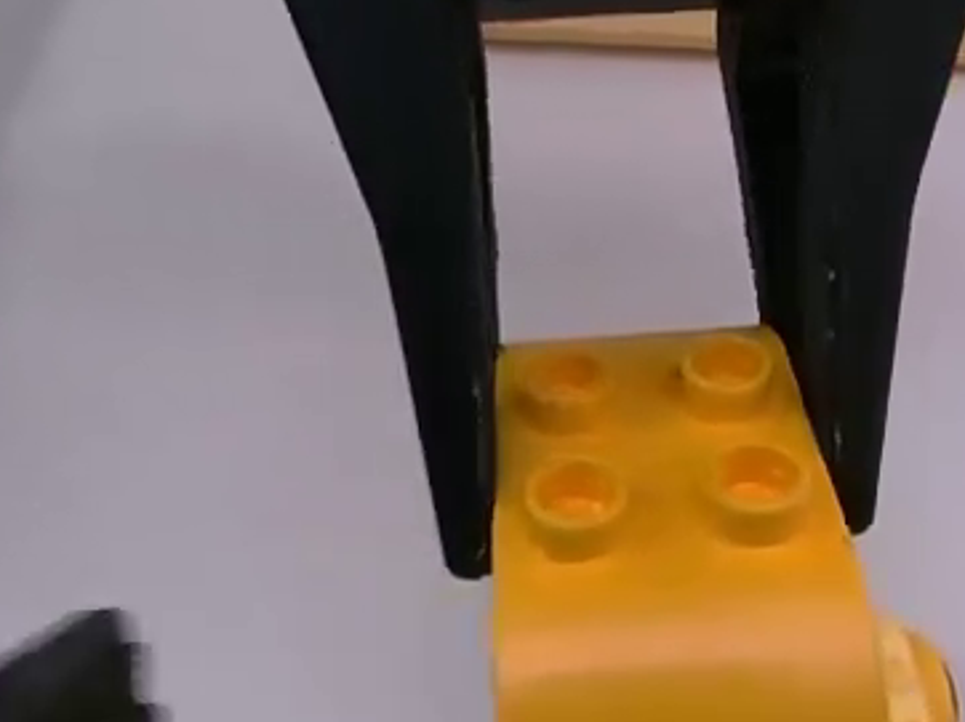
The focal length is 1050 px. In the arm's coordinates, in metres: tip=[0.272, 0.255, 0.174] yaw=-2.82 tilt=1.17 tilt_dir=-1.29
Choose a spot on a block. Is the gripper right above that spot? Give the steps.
Block: at (694, 699)
Going straight down, the gripper lands at: (600, 664)
Error right in the image ≈ 0.006 m
Error up in the image ≈ -0.007 m
Image right, in the arm's axes = (cos(yaw), sin(yaw)) = (cos(-2.82), sin(-2.82)) = (-0.949, -0.316)
Image up, in the arm's axes = (-sin(yaw), cos(yaw)) = (0.316, -0.949)
Move = error right × image right + error up × image up = 0.006 × (-0.949, -0.316) + (-0.007) × (0.316, -0.949) = (-0.008, 0.005) m
Target = tip + move = (0.272, 0.255) + (-0.008, 0.005) = (0.264, 0.260) m
Length of the move = √((-0.008)² + 0.005²) = 0.009 m
Lined up (within 0.02 m)? 0.009 < 0.02, so yes
